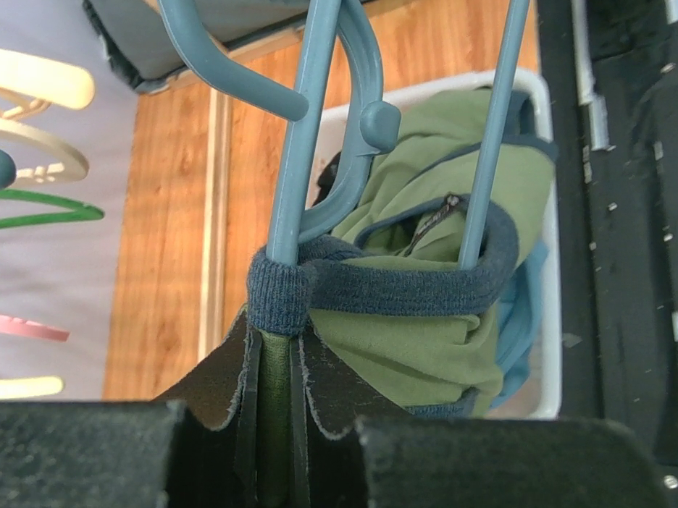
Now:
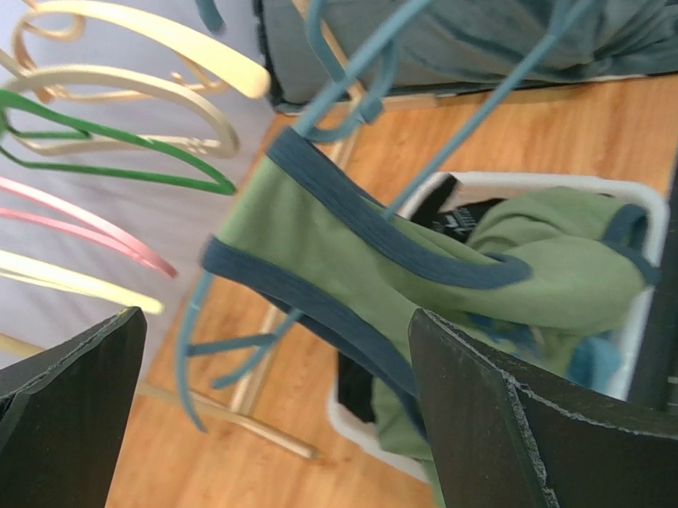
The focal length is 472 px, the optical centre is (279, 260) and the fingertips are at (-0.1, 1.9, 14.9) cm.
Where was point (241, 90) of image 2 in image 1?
[63, 103]
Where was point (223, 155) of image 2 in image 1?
[75, 177]
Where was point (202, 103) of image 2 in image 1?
[22, 131]
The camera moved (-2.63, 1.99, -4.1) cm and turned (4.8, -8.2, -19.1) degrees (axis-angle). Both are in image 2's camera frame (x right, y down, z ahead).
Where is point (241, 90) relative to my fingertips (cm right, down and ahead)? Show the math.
In image 1: (63, 103)
Lens distortion: small
Without the rotation = (63, 103) rotated by (-4.8, 8.2, 19.1) degrees = (195, 105)
Disparity in x = 195 − 241 = -46 px
Pixels from centre = 195 − 279 = -84 px
Depth = (focal length × move right − pixels from centre × move ahead) / disparity = (472 × (-2.63) − (-84) × (-4.1)) / (-46) = (-1241.36 − 344.4) / (-46) = -1585.76 / (-46) = 34.5 cm
Right of the camera ≈ -2.8 cm
Down from the camera ≈ -12.6 cm
Offset = (right, down, depth) − fingertips = (-2.8, -12.6, 34.5) − (-0.1, 1.9, 14.9) = (-2.7, -14.5, 19.6) cm
If I closed now, would that point be between the fingertips? no
